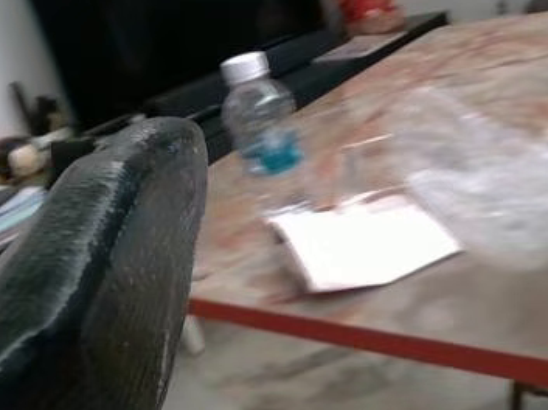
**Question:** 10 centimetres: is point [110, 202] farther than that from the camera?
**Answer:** Nope

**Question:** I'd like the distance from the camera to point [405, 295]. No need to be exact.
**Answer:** 36 centimetres

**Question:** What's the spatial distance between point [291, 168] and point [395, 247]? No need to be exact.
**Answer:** 14 centimetres

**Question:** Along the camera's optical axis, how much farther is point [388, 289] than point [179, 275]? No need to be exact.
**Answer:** 29 centimetres

